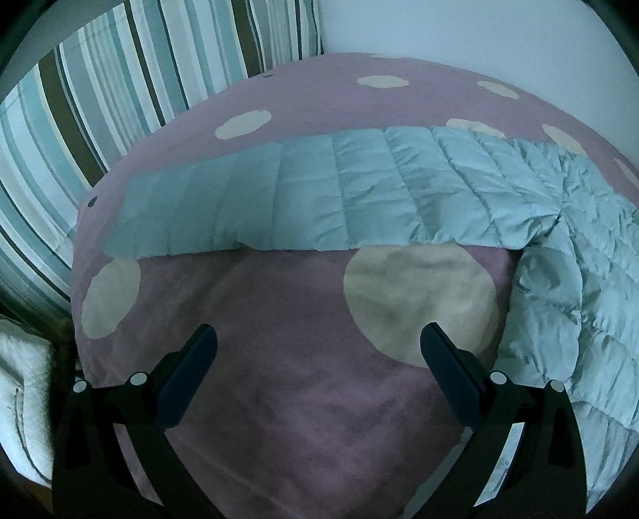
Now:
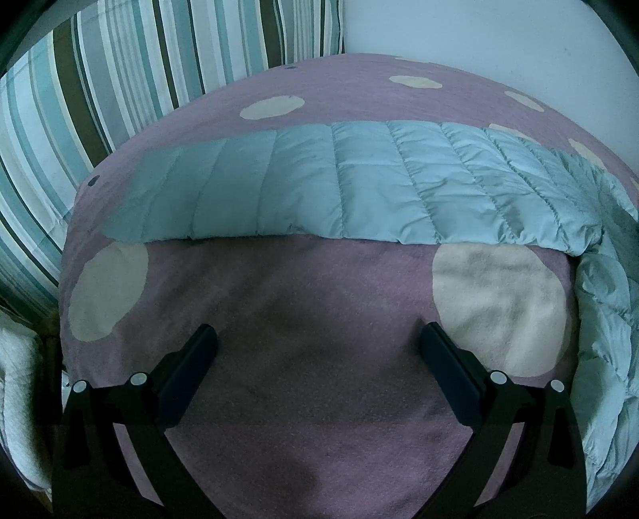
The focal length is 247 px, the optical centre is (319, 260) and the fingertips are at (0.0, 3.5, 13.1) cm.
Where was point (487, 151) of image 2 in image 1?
[426, 151]
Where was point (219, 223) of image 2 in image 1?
[187, 240]
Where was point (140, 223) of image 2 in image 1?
[131, 243]
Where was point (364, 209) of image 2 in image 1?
[291, 223]
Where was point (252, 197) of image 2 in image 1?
[211, 217]
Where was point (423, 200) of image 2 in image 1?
[344, 209]
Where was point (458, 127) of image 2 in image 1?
[401, 130]
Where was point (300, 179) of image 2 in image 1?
[247, 199]
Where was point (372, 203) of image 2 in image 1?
[300, 216]
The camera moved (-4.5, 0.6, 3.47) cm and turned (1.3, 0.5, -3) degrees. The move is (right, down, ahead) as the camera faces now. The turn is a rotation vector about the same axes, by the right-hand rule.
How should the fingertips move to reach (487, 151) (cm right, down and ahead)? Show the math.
Same point in image 1: (426, 151)
Lens distortion: too large to triangulate
Depth by eye: about 16.4 cm
Right of the camera: about 14.8 cm
Down from the camera: about -9.6 cm
Offset = (right, down, depth) - fingertips = (14.8, -9.6, 16.4) - (0.0, 3.5, 13.1) = (14.8, -13.1, 3.3) cm
Between the fingers? no
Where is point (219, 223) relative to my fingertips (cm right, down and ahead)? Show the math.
Same point in image 1: (187, 240)
Lens distortion: too large to triangulate
Depth by eye: about 14.3 cm
Right of the camera: about -6.1 cm
Down from the camera: about -2.3 cm
Offset = (right, down, depth) - fingertips = (-6.1, -2.3, 14.3) - (0.0, 3.5, 13.1) = (-6.1, -5.8, 1.2) cm
Between the fingers? no
